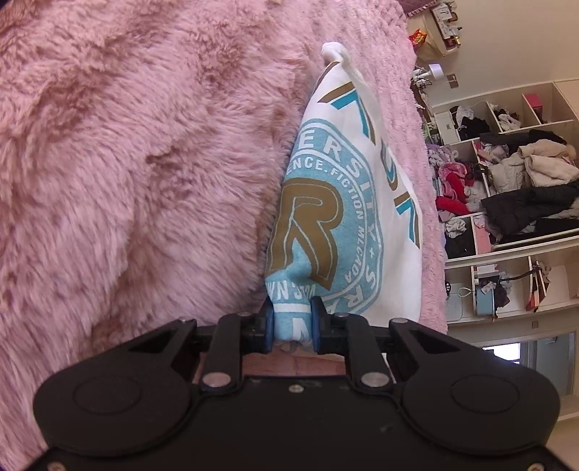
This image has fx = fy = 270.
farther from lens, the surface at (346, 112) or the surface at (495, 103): The surface at (495, 103)
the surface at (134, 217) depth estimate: 9.3 cm
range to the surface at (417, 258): 29.6 cm
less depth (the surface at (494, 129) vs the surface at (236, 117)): The surface at (236, 117)
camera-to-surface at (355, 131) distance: 21.3 cm
